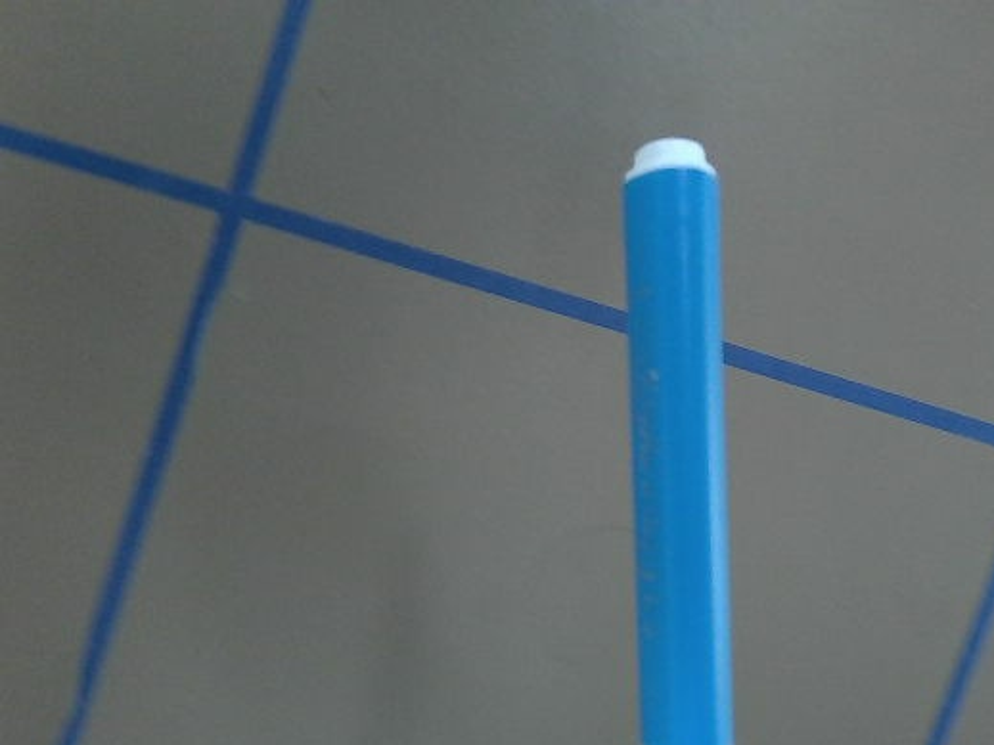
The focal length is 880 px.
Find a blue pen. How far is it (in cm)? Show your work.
Pixel: (671, 182)
Edge pixels: (636, 530), (726, 527)
Span in pixels = √((726 - 636)² + (530 - 527)²) = 90 px
Physical span ≈ 1.4 cm
Depth = focal length × physical span / span in pixels = 880 × 1.4 / 90 = 13.7 cm
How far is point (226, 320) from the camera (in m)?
0.38
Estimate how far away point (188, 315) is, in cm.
37.9
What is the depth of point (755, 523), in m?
0.45
